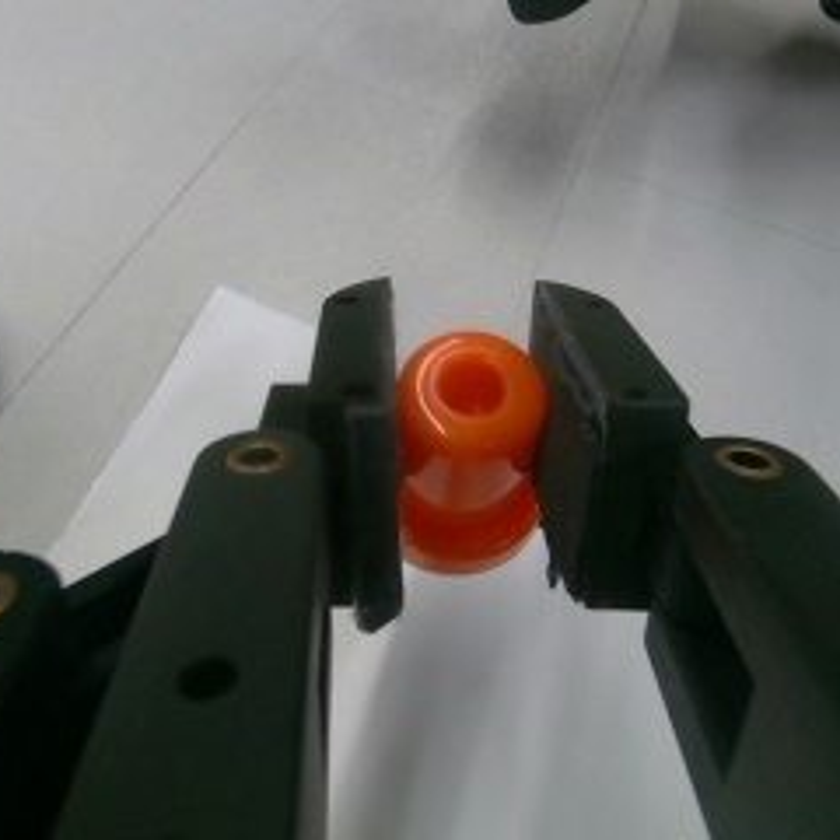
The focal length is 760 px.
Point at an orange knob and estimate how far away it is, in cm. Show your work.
Location: (474, 397)
Edges: (472, 334), (472, 572)
Span in the image = 572 - 334 = 238 px
Real span ≈ 3.2 cm
Distance = focal length · real span / span in the image = 760 · 3.2 / 238 = 10.2 cm
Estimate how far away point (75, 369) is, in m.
0.164
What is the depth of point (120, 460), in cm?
15.1
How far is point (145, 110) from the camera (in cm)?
21.2
